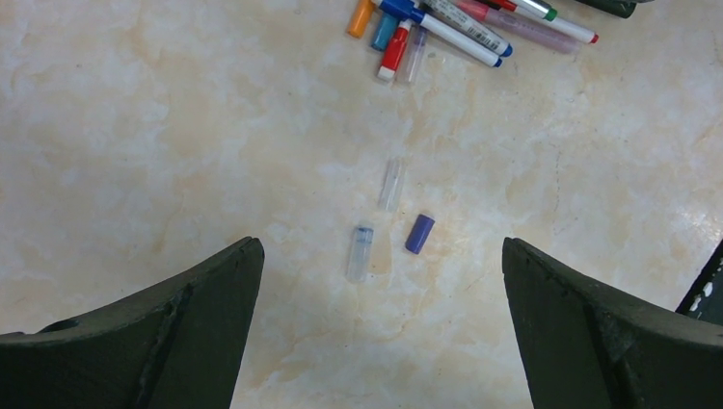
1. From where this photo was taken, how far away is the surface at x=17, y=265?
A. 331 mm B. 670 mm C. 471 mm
A
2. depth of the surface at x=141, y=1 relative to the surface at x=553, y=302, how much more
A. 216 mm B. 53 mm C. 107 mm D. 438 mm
A
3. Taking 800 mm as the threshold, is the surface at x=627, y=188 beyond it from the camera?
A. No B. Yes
A
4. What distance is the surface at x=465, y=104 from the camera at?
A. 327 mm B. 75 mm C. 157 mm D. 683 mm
A
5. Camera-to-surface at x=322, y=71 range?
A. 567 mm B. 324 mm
B
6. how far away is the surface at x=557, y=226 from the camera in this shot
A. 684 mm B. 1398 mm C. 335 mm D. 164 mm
C
